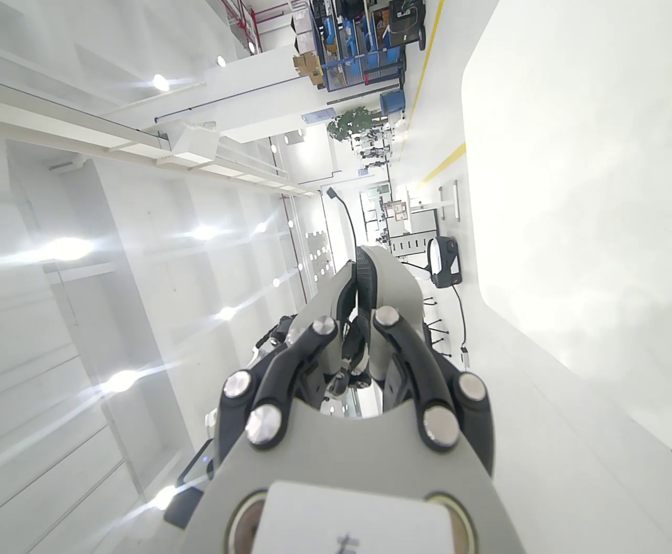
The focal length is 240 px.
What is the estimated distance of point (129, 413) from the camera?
362.1 cm

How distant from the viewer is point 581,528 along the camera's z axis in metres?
1.26

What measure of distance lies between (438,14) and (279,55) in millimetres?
3112

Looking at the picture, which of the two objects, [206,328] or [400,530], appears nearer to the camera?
[400,530]

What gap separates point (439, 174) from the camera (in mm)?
3338

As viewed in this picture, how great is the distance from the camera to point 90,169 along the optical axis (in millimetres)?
3511

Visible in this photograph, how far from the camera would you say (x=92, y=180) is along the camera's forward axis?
138.73 inches

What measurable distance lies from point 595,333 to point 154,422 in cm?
586.9

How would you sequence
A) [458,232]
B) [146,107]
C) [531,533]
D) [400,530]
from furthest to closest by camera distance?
[146,107] → [458,232] → [531,533] → [400,530]

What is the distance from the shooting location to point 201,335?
463.2cm

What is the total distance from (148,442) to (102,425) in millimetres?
918

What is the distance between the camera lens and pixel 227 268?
550.9 cm

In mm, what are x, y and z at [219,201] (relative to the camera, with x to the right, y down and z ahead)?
(-3316, -1388, 5643)

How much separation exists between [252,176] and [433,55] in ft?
16.17

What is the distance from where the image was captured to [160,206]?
4400 mm

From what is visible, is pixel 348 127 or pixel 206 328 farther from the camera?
pixel 348 127

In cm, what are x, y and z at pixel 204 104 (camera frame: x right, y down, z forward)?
(-286.6, -292.9, 442.4)
